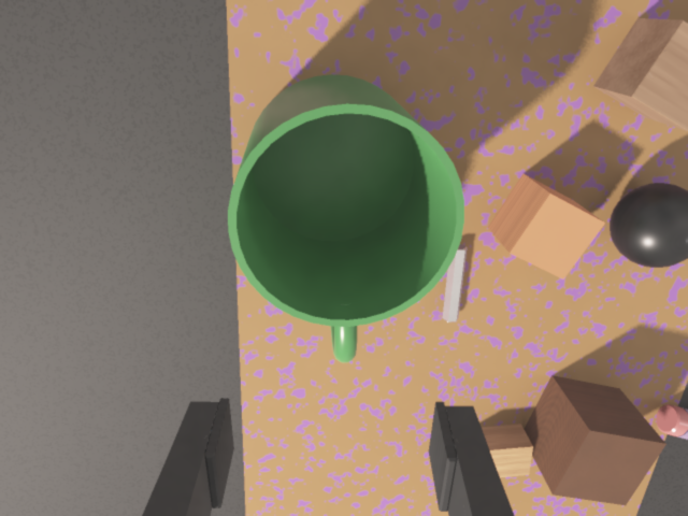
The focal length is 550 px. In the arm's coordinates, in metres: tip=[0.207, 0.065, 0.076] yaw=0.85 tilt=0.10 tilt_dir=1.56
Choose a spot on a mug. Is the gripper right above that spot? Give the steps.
Mug: pixel (343, 206)
Where the gripper would land: (312, 200)
Offset right in the picture ≈ 0.016 m
Offset up in the picture ≈ -0.003 m
Picture right, in the arm's axes = (cos(yaw), sin(yaw)) = (cos(0.85), sin(0.85)) = (0.660, 0.751)
Picture up, in the arm's axes = (-sin(yaw), cos(yaw)) = (-0.751, 0.660)
Move = offset right × picture right + offset up × picture up = 0.016 × (0.660, 0.751) + (-0.003) × (-0.751, 0.660) = (0.013, 0.010) m
Target = tip + move = (0.207, 0.065) + (0.013, 0.010) = (0.220, 0.075) m
Length of the move = √(0.013² + 0.010²) = 0.016 m
Lined up (within 0.02 m)? 0.016 < 0.02, so yes
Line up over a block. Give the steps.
Block: pixel (544, 227)
Where the gripper would land: (312, 200)
Offset right in the picture ≈ 0.109 m
Offset up in the picture ≈ -0.004 m
Picture right, in the arm's axes = (cos(yaw), sin(yaw)) = (cos(0.85), sin(0.85)) = (0.660, 0.751)
Picture up, in the arm's axes = (-sin(yaw), cos(yaw)) = (-0.751, 0.660)
Move = offset right × picture right + offset up × picture up = 0.109 × (0.660, 0.751) + (-0.004) × (-0.751, 0.660) = (0.075, 0.079) m
Target = tip + move = (0.207, 0.065) + (0.075, 0.079) = (0.282, 0.144) m
Length of the move = √(0.075² + 0.079²) = 0.109 m
Lined up to begin with (within 0.02 m)? 0.109 ≥ 0.02, so no
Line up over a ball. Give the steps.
Ball: pixel (651, 225)
Where the gripper would land: (312, 200)
Offset right in the picture ≈ 0.160 m
Offset up in the picture ≈ -0.002 m
Picture right, in the arm's axes = (cos(yaw), sin(yaw)) = (cos(0.85), sin(0.85)) = (0.660, 0.751)
Picture up, in the arm's axes = (-sin(yaw), cos(yaw)) = (-0.751, 0.660)
Move = offset right × picture right + offset up × picture up = 0.160 × (0.660, 0.751) + (-0.002) × (-0.751, 0.660) = (0.107, 0.119) m
Target = tip + move = (0.207, 0.065) + (0.107, 0.119) = (0.314, 0.184) m
Length of the move = √(0.107² + 0.119²) = 0.160 m
Lined up to begin with (within 0.02 m)? 0.160 ≥ 0.02, so no
